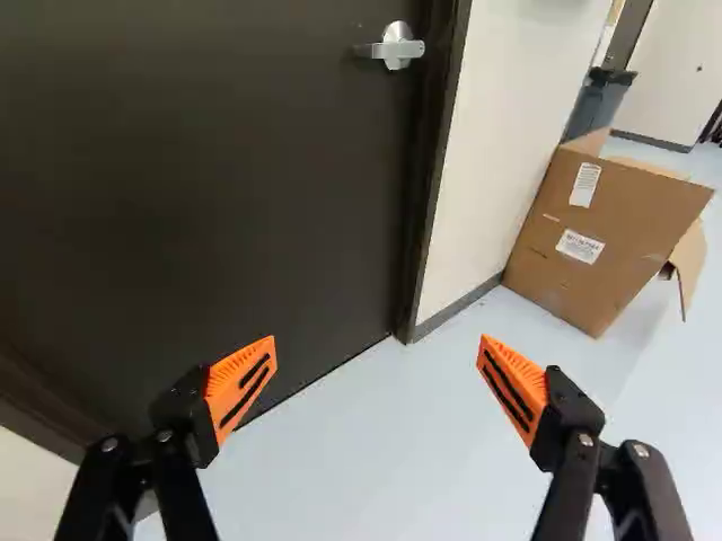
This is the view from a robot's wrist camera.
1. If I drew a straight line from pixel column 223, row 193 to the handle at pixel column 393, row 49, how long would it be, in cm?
42.7
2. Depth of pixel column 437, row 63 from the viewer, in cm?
57.9
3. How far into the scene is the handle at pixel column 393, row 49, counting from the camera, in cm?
48.8
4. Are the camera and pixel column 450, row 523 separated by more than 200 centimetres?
no
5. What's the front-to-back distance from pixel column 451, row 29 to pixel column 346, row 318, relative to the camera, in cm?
46.3
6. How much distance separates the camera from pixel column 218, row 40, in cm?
41.1
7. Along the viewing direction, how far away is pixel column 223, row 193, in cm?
54.8
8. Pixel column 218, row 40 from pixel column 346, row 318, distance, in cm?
78.9
